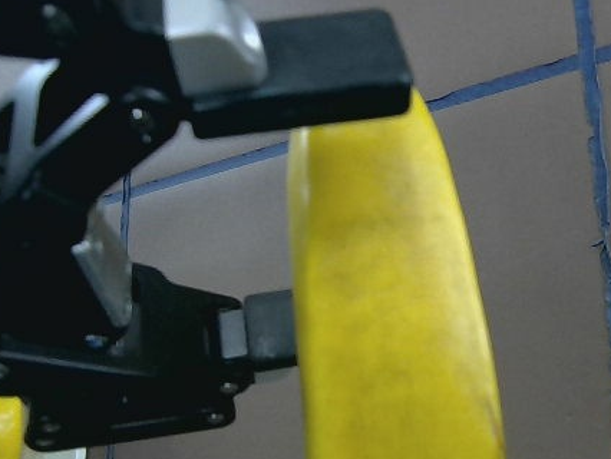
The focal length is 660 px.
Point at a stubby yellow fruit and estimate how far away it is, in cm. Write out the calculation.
Location: (395, 350)
Edges: (301, 374), (492, 358)
Apparent span = sqrt((492 - 301)^2 + (374 - 358)^2) = 192 px
Real span: about 3.6 cm
Distance from the camera = focal length * real span / apparent span = 660 * 3.6 / 192 = 12.4 cm
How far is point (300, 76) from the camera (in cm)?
12.4
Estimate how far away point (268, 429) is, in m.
0.463
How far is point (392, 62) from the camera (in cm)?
12.5
